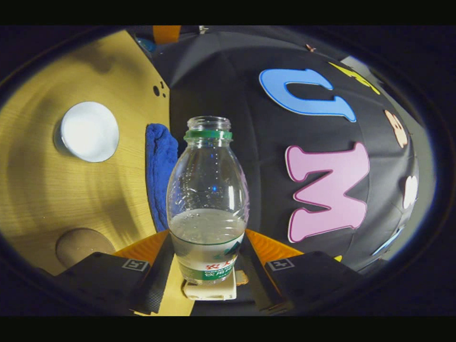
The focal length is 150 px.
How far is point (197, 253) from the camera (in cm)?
10.0
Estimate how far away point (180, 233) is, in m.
0.101
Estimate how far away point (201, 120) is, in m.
0.099
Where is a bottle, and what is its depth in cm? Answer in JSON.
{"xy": [207, 196], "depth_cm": 9.6}
